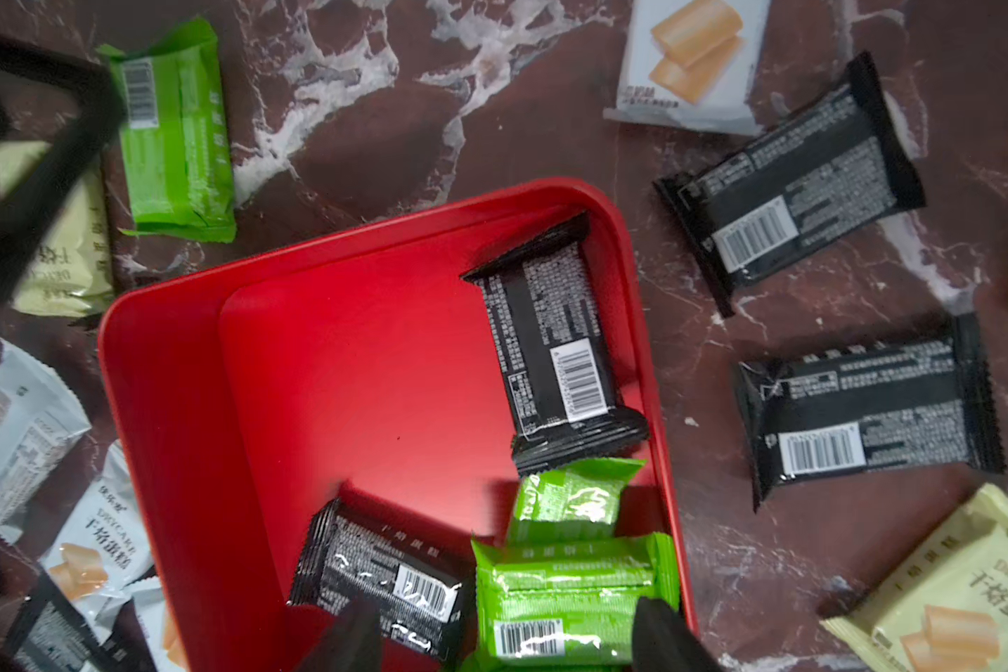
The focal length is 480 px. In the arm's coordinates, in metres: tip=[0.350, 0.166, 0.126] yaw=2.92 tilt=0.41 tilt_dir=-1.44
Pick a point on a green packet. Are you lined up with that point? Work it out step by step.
Green packet: at (175, 143)
Going straight down, the gripper lands at: (541, 472)
Offset right in the image ≈ -0.156 m
Offset up in the image ≈ 0.125 m
Image right, in the arm's axes = (cos(yaw), sin(yaw)) = (cos(2.92), sin(2.92)) = (-0.976, 0.220)
Image up, in the arm's axes = (-sin(yaw), cos(yaw)) = (-0.220, -0.976)
Move = offset right × image right + offset up × image up = -0.156 × (-0.976, 0.220) + 0.125 × (-0.220, -0.976) = (0.125, -0.156) m
Goal = tip + move = (0.350, 0.166) + (0.125, -0.156) = (0.475, 0.010) m
Distance to move = √(0.125² + (-0.156)²) = 0.200 m
Lined up (within 0.02 m)? 0.200 ≥ 0.02, so no
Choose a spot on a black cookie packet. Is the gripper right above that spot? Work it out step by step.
Black cookie packet: at (888, 407)
Going straight down, the gripper lands at: (541, 472)
Offset right in the image ≈ 0.124 m
Offset up in the image ≈ 0.027 m
Image right, in the arm's axes = (cos(yaw), sin(yaw)) = (cos(2.92), sin(2.92)) = (-0.976, 0.220)
Image up, in the arm's axes = (-sin(yaw), cos(yaw)) = (-0.220, -0.976)
Move = offset right × image right + offset up × image up = 0.124 × (-0.976, 0.220) + 0.027 × (-0.220, -0.976) = (-0.127, 0.001) m
Goal = tip + move = (0.350, 0.166) + (-0.127, 0.001) = (0.223, 0.167) m
Distance to move = √((-0.127)² + 0.001²) = 0.127 m
Lined up (within 0.02 m)? 0.127 ≥ 0.02, so no
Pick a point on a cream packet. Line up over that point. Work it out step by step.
Cream packet: at (990, 585)
Going straight down, the gripper lands at: (541, 472)
Offset right in the image ≈ 0.162 m
Offset up in the image ≈ -0.033 m
Image right, in the arm's axes = (cos(yaw), sin(yaw)) = (cos(2.92), sin(2.92)) = (-0.976, 0.220)
Image up, in the arm's axes = (-sin(yaw), cos(yaw)) = (-0.220, -0.976)
Move = offset right × image right + offset up × image up = 0.162 × (-0.976, 0.220) + (-0.033) × (-0.220, -0.976) = (-0.151, 0.068) m
Goal = tip + move = (0.350, 0.166) + (-0.151, 0.068) = (0.199, 0.234) m
Distance to move = √((-0.151)² + 0.068²) = 0.166 m
Lined up before moving (within 0.02 m)? 0.166 ≥ 0.02, so no
